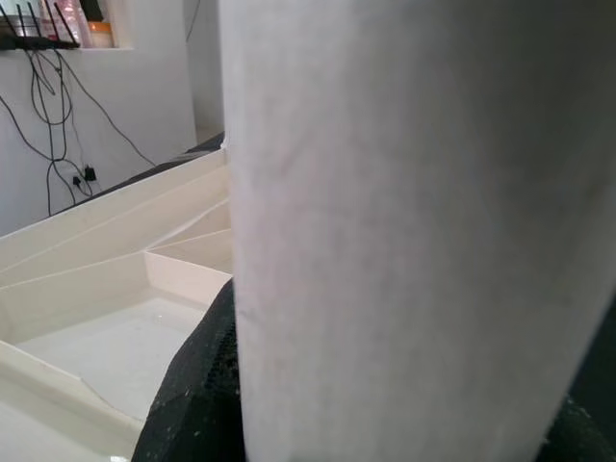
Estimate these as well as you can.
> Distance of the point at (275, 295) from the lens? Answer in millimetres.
54 millimetres from the camera.
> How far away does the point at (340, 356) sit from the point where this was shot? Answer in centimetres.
It's roughly 5.4 centimetres from the lens.
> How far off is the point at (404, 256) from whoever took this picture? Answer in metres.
0.048 metres or so.
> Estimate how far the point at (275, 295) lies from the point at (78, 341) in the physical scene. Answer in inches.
approx 9.8 inches
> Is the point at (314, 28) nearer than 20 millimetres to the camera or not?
nope
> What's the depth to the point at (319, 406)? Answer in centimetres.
About 5.8 centimetres.
